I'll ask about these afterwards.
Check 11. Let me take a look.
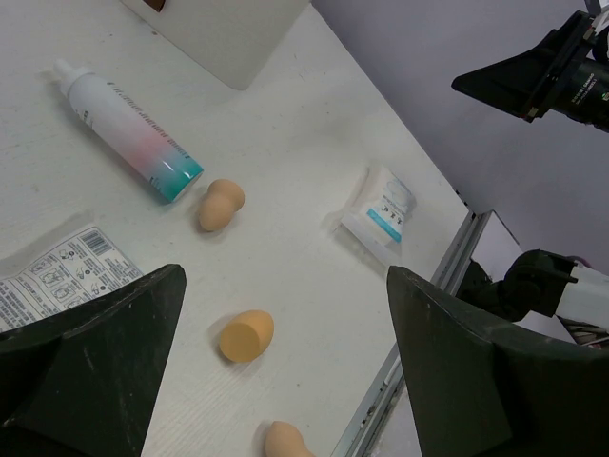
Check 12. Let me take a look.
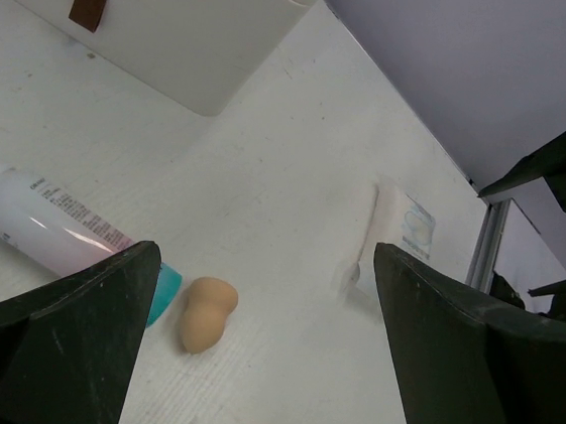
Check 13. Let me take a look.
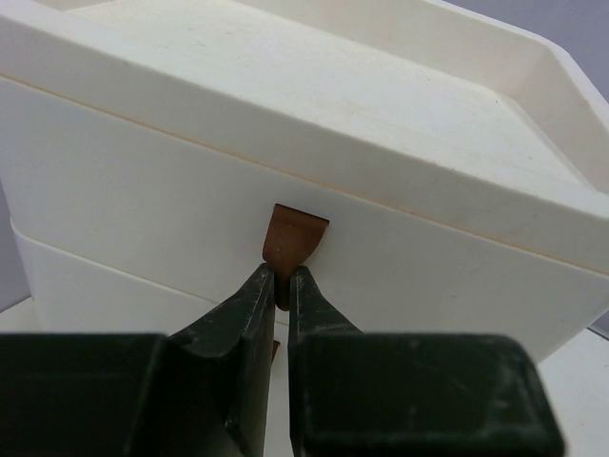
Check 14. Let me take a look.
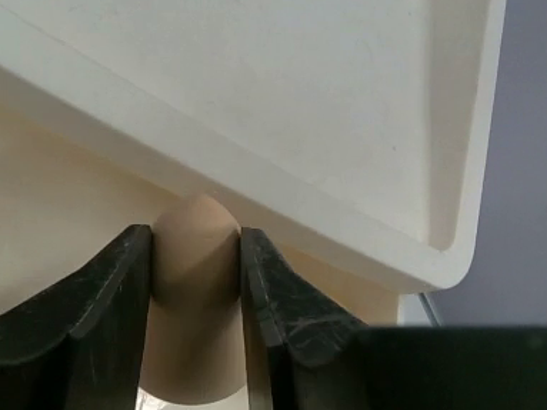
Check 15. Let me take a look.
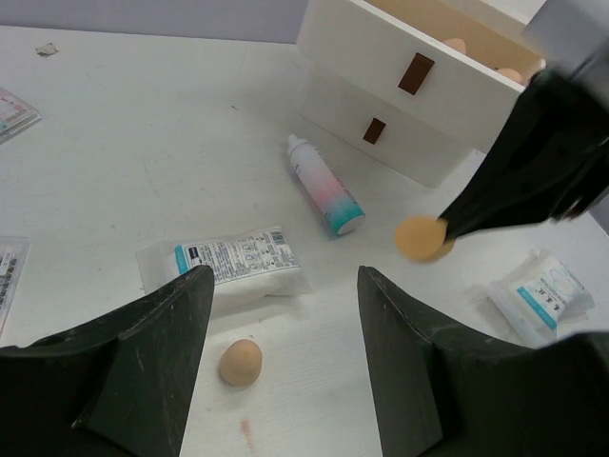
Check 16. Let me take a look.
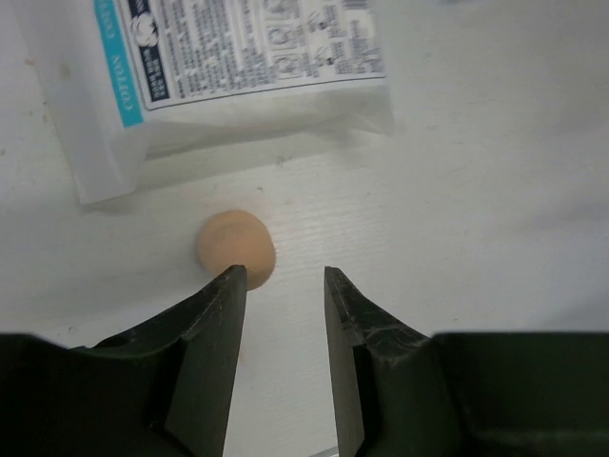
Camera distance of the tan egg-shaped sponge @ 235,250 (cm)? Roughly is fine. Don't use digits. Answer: eighteen centimetres
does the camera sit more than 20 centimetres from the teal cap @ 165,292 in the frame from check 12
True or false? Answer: true
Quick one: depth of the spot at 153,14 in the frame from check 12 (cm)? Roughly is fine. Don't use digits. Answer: thirty centimetres
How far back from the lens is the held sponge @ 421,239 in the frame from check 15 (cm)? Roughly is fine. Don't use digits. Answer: twenty-nine centimetres
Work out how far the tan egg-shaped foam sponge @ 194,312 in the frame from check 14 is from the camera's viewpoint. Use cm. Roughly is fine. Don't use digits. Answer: fourteen centimetres
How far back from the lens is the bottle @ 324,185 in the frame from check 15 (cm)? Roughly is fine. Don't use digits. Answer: forty-seven centimetres
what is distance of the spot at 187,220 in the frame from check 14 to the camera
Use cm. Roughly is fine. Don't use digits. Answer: fourteen centimetres
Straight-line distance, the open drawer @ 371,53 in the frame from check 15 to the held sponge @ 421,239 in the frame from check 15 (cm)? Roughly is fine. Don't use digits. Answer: twenty-one centimetres
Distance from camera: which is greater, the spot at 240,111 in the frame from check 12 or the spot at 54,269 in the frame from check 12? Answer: the spot at 240,111 in the frame from check 12
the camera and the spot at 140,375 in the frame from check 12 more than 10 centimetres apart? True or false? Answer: true
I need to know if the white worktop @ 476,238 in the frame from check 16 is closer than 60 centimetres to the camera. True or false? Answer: true
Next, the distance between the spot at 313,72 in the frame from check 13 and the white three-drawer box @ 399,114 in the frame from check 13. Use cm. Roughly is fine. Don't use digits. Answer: six centimetres
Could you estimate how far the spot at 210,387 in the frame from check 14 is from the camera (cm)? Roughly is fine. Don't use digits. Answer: fourteen centimetres
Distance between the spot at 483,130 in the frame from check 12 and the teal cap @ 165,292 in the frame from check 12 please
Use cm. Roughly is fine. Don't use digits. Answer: sixty-one centimetres
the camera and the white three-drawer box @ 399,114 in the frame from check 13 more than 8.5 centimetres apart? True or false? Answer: true
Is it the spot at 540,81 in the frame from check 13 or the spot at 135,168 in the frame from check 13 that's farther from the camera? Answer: the spot at 540,81 in the frame from check 13
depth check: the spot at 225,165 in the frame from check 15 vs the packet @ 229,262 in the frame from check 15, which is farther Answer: the spot at 225,165 in the frame from check 15
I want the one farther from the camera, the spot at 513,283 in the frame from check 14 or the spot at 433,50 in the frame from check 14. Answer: the spot at 513,283 in the frame from check 14
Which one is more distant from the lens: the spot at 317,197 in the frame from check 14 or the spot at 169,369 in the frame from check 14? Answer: the spot at 317,197 in the frame from check 14
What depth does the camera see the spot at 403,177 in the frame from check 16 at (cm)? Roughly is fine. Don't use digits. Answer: twenty-four centimetres
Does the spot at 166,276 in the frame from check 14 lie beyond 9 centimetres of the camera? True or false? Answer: true
